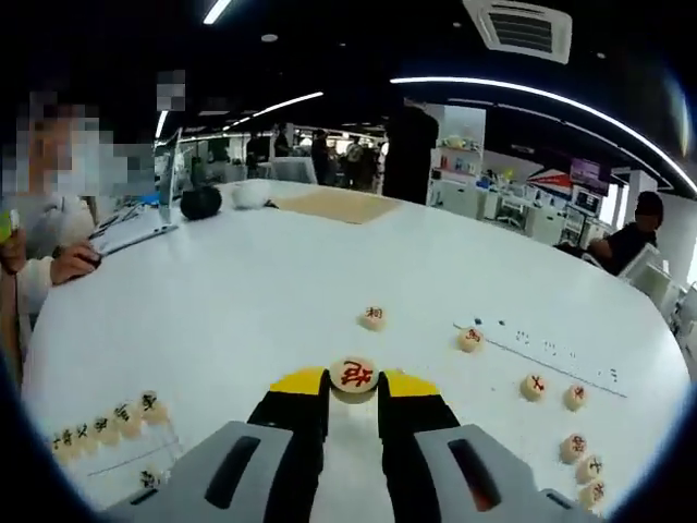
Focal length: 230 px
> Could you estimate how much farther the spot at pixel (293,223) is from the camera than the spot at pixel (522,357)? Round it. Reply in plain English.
The front-to-back separation from the spot at pixel (522,357) back to the spot at pixel (293,223) is 0.35 m.
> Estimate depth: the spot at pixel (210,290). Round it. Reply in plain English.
The z-distance from the camera to the spot at pixel (210,290) is 0.26 m.
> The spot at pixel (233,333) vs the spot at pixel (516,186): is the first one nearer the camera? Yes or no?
Yes
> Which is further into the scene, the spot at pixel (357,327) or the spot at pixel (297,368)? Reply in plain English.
Between the spot at pixel (297,368) and the spot at pixel (357,327), the one that lies farther from the camera is the spot at pixel (357,327).
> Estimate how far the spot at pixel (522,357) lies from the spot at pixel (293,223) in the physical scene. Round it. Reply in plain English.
The vector from the spot at pixel (293,223) to the spot at pixel (522,357) has a length of 0.51 m.
